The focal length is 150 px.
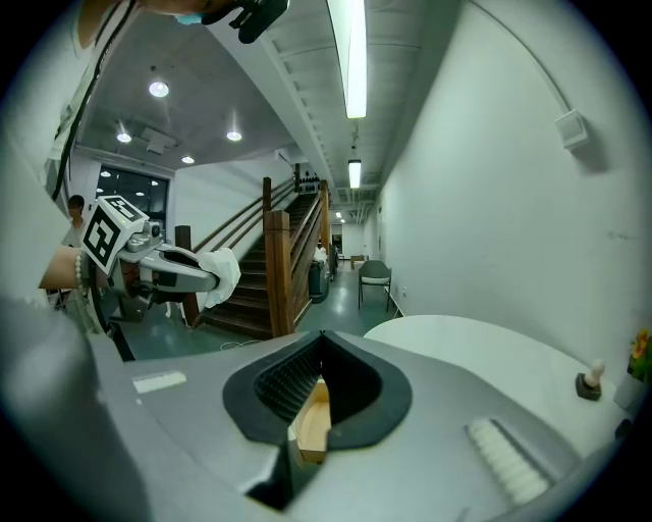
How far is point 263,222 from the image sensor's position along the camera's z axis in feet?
10.30

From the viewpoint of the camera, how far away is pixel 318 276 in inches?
93.62

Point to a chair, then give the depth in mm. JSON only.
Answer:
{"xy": [375, 275], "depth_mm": 1994}

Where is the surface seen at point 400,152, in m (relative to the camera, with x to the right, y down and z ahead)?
(0.930, -1.290, 1.568)

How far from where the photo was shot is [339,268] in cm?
459.1

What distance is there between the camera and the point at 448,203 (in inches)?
31.57

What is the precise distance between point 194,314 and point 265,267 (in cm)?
116.1

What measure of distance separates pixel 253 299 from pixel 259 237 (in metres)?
1.55

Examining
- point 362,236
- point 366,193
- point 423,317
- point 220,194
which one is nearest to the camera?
point 423,317

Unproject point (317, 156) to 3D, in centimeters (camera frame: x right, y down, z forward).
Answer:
(-11.4, -149.1, 204.0)

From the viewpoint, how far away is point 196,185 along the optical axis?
5.174 ft

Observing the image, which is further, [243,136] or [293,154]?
[293,154]

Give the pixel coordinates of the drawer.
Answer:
[315,412]

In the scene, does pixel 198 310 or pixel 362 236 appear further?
pixel 362 236

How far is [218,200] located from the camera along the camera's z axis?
1985mm

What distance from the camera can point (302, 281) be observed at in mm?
1949

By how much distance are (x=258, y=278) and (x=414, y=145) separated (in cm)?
242.3

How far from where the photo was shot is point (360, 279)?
7.098 ft

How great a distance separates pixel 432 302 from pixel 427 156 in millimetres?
1161
